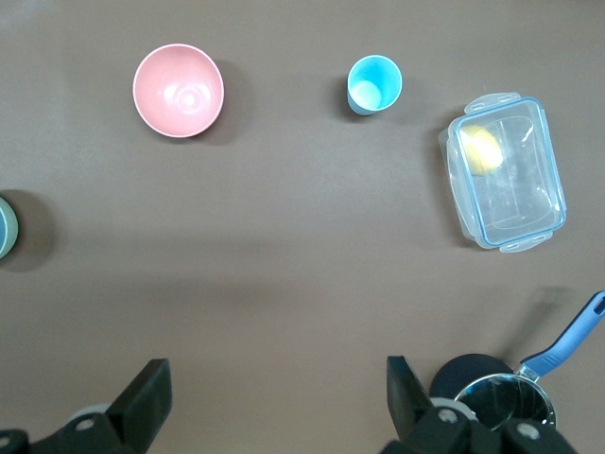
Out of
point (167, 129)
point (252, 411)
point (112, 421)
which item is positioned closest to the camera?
point (112, 421)

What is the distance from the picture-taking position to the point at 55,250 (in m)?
0.607

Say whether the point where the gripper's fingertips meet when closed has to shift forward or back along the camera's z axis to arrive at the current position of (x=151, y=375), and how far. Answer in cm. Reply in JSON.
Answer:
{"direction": "back", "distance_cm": 3.2}

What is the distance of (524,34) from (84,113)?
0.713 meters

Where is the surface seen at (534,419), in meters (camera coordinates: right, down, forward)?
(0.346, 0.288, 0.546)

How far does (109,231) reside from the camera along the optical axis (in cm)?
60.4

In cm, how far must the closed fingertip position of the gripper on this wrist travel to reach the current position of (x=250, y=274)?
45.5

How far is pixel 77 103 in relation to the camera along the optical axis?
1.914 feet

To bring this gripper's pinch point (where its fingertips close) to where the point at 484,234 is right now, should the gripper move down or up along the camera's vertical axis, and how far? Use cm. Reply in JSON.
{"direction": "up", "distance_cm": 5.2}

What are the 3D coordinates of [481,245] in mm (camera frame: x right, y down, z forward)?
(269, 26, 554)

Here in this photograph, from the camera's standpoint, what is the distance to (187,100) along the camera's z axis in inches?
22.54

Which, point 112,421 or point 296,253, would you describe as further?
point 296,253

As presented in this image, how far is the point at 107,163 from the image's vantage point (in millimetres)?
594

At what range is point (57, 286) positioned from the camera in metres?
0.613

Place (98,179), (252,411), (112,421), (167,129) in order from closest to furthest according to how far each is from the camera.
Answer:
(112,421) < (167,129) < (98,179) < (252,411)

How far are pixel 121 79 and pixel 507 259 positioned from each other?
69.6 centimetres

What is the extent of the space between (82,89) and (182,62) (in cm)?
17.7

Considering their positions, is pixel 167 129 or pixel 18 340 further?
pixel 18 340

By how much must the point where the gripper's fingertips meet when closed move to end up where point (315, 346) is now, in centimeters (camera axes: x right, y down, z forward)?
(2.8, 14.2, 46.0)

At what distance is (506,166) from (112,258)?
0.648m

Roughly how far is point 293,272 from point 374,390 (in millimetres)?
250

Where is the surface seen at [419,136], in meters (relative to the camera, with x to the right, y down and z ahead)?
(0.185, -0.148, 0.590)

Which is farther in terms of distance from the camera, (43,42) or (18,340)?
(18,340)

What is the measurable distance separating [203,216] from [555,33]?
2.073ft

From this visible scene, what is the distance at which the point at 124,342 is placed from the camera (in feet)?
2.041

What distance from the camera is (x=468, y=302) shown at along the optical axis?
61.7cm

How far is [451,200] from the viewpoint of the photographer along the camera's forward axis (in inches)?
23.63
